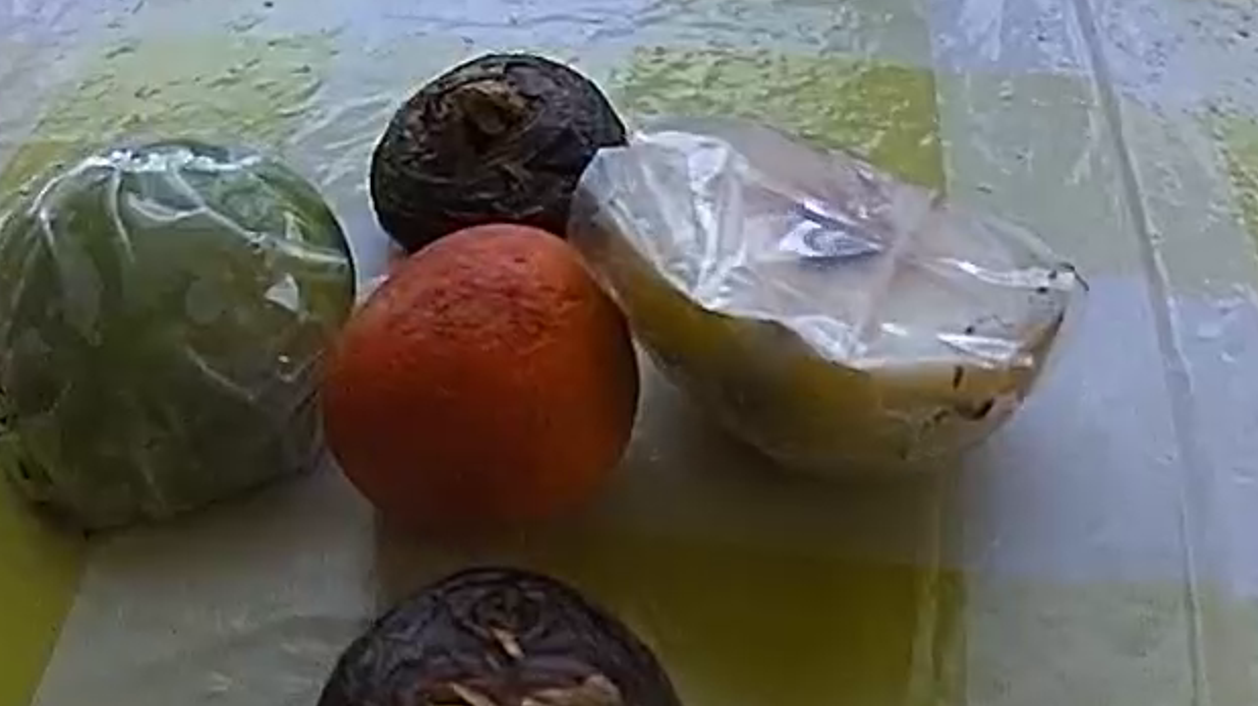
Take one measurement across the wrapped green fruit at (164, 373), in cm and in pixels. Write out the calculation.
True size ~ 5.2 cm
Edge pixels: (164, 141), (164, 523)
Size in the image = 523 - 141 = 382 px
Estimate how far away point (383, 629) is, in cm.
12.8
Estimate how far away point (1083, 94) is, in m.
0.21
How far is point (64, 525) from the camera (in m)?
0.17
